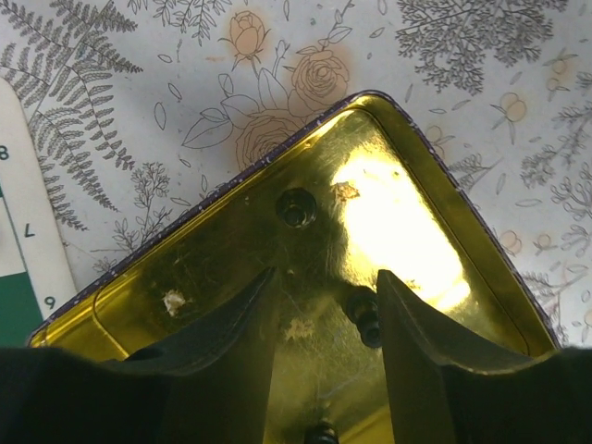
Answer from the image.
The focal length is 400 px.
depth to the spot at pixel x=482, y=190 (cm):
19.6
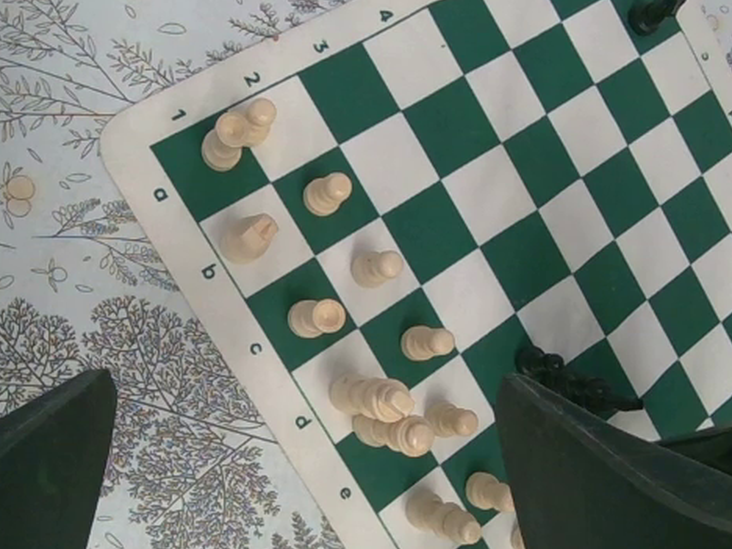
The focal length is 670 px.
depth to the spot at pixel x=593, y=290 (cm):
35.0
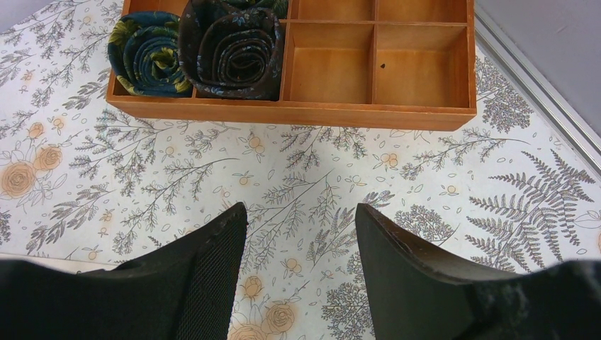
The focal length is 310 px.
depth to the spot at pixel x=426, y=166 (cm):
31.0
